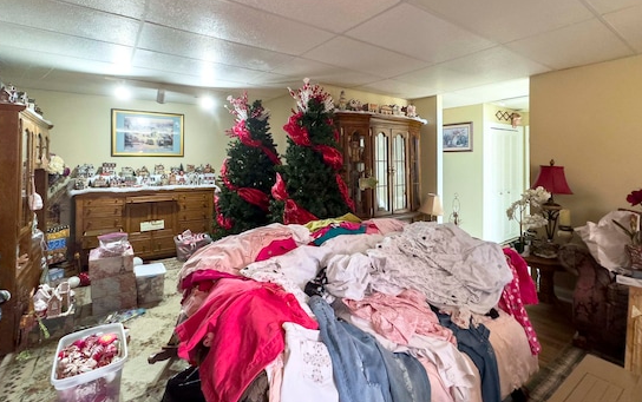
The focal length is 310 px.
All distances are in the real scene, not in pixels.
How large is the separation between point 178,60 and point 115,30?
0.68 m

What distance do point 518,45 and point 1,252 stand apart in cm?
411

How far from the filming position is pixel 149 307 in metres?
3.01

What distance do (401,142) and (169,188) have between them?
3.30 m

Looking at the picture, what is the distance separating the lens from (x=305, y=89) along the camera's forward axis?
3023mm

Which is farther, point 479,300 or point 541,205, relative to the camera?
point 541,205

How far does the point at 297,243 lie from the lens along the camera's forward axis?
183 centimetres

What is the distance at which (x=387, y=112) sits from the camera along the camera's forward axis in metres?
3.78

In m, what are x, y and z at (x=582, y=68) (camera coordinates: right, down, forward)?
(2.47, -1.25, 2.96)

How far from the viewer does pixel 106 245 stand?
3077 millimetres

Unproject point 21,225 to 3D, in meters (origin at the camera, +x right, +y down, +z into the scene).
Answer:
(-2.28, 0.19, 2.40)

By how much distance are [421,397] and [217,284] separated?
91 centimetres

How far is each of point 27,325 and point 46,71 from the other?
2501 mm

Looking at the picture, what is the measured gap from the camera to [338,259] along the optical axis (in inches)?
60.9

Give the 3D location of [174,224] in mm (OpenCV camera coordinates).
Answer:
(-2175, 351, 4644)

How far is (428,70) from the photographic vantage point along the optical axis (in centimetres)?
311

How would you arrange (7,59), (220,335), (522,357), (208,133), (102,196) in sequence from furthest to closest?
(208,133) > (102,196) > (7,59) > (522,357) > (220,335)

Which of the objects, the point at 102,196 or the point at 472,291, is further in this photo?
the point at 102,196

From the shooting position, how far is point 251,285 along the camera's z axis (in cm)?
130

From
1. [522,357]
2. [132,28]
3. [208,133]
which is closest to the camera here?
[522,357]

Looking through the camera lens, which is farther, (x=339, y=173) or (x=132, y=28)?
(x=339, y=173)

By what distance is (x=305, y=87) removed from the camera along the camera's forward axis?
9.93 ft

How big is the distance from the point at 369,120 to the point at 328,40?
130cm
